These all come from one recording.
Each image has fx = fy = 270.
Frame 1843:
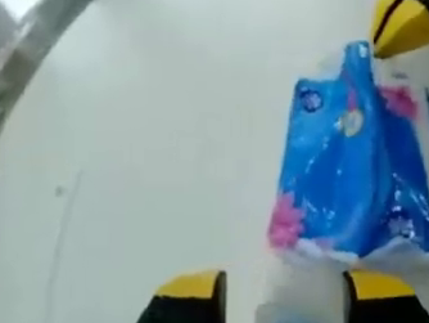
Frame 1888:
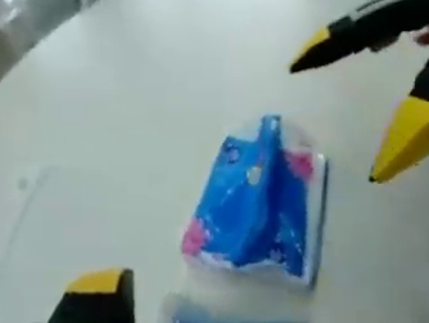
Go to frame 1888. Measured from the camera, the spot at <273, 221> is 20.0 cm away.
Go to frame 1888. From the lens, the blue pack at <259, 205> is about 19.5 cm away.
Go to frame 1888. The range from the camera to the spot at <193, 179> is 26.5 cm.
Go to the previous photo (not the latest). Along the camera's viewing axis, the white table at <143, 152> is 25.7 cm out.
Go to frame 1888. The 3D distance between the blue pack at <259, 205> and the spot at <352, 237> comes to 8.4 cm.
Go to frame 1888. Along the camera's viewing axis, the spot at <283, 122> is 28.7 cm out.
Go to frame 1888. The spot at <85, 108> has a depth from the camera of 39.2 cm.
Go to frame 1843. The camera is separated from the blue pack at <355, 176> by 12.5 cm.
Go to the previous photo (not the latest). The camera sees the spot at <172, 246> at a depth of 19.5 cm.
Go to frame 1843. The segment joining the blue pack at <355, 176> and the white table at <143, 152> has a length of 19.3 cm.
